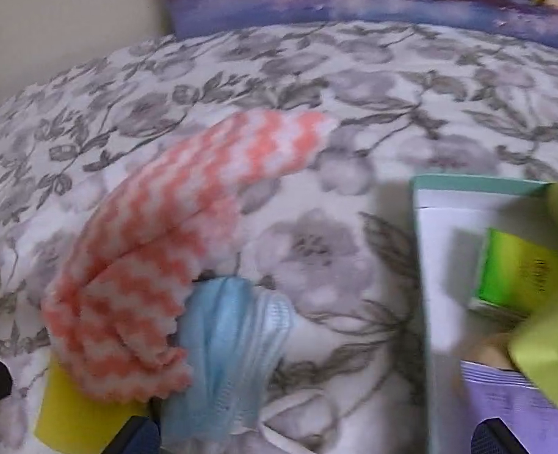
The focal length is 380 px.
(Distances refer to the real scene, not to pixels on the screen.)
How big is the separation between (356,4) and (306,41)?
0.086 m

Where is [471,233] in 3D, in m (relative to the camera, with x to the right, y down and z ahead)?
(0.117, 0.000, 0.209)

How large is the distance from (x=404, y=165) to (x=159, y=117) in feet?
0.749

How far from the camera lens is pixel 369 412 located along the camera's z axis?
0.163 metres

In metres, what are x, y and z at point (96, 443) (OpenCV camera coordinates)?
(-0.094, 0.100, 0.146)

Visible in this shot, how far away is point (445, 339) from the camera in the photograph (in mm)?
175

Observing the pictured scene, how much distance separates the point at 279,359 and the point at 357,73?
0.246 m

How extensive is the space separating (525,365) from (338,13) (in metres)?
0.418

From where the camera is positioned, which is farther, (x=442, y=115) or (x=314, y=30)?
(x=314, y=30)

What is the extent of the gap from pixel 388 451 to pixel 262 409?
0.067 m

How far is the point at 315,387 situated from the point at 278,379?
2.0 centimetres

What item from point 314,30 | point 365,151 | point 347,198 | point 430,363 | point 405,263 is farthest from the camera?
point 314,30

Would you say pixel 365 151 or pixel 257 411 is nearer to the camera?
pixel 257 411

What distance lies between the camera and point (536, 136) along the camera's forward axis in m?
0.255

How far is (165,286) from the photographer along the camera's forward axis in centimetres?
17.6

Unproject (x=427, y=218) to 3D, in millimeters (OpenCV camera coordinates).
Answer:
(91, -8, 220)

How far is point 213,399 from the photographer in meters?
0.159

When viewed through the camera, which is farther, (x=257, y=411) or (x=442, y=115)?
(x=442, y=115)

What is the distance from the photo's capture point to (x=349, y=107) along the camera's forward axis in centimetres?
29.7

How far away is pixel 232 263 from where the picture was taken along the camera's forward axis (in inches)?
8.90

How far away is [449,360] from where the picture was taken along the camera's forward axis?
6.60 inches

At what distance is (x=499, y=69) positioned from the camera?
0.313 meters

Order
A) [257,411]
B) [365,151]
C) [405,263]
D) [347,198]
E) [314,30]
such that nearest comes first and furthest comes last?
[257,411]
[405,263]
[347,198]
[365,151]
[314,30]
